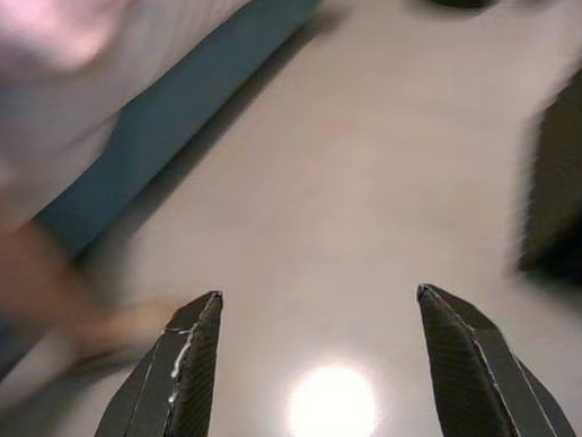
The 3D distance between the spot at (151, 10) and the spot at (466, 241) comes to 0.768 m.
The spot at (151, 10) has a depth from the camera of 0.857 m.
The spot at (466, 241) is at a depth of 0.968 m.
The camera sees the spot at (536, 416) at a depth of 0.070 m.
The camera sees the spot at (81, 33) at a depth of 0.639 m.
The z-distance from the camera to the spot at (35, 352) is 0.840 m.
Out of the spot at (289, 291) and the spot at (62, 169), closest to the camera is the spot at (62, 169).
